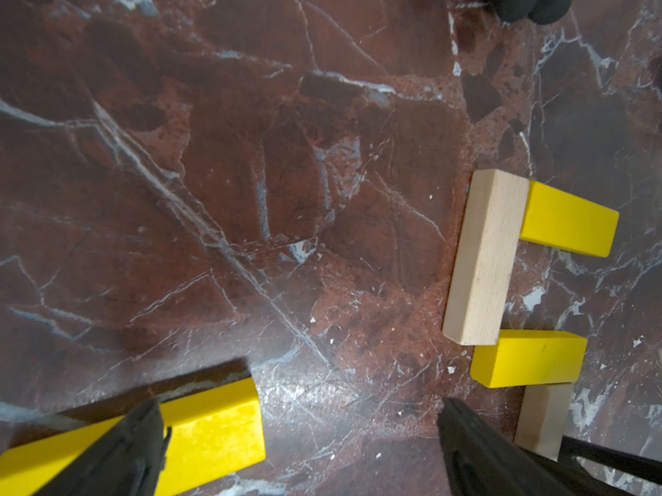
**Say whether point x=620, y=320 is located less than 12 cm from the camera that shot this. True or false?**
false

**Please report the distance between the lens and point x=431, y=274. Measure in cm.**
17.0

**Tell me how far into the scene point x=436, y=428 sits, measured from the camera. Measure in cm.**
18.9

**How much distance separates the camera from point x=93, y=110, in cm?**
9.2

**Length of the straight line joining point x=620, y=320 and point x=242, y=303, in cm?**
31.5

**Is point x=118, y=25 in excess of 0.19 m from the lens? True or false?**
false

